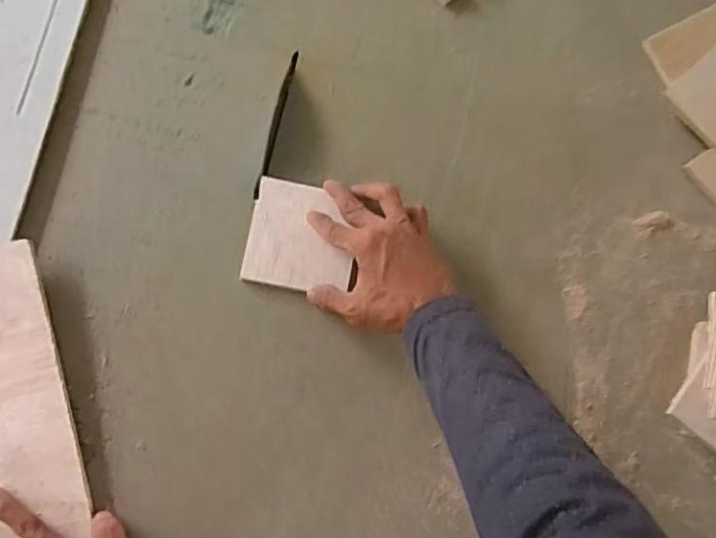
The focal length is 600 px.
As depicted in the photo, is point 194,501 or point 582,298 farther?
point 582,298

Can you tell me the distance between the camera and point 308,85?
63.1 cm

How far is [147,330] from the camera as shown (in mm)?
555

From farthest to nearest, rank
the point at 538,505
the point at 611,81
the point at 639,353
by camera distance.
the point at 611,81 → the point at 639,353 → the point at 538,505

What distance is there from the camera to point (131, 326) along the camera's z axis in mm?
557

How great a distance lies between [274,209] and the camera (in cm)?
58.6

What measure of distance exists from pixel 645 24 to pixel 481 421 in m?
0.48

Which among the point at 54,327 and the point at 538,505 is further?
the point at 54,327

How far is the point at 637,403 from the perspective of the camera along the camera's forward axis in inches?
22.36

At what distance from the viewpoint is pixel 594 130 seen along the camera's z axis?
0.64m

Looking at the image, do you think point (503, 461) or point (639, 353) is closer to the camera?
point (503, 461)

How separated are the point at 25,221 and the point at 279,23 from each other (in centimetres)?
30.8

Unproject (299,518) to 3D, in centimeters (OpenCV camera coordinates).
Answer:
(-5.3, 22.9, 52.6)

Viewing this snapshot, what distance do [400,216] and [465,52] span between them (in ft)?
0.68

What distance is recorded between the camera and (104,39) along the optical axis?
0.62 meters

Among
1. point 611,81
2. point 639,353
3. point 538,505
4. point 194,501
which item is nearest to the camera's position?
point 538,505

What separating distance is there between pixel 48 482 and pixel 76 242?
0.22m

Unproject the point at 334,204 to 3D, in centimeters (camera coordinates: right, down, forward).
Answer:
(-2.1, -5.7, 58.6)

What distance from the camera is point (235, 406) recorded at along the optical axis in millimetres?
548

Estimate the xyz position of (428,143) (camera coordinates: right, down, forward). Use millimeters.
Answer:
(71, -120, 622)

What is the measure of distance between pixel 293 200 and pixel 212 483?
10.76 inches

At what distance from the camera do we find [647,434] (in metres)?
0.56

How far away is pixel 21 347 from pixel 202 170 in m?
0.23
